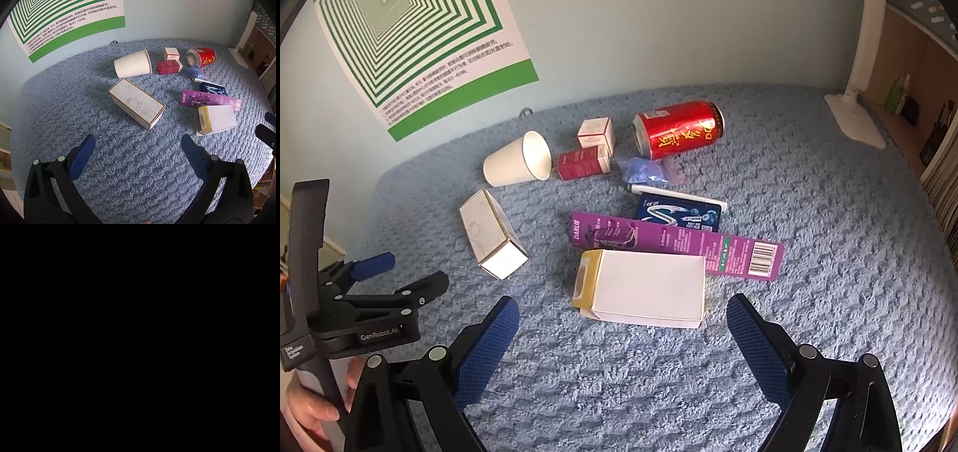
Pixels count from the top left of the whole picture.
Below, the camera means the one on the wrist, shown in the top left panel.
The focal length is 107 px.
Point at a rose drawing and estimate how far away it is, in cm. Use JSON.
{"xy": [136, 103], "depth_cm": 20.0}
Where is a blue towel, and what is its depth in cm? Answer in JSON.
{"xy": [120, 163], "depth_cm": 19.7}
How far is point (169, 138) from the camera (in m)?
0.217
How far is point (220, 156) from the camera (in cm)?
18.5
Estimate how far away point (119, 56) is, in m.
0.330
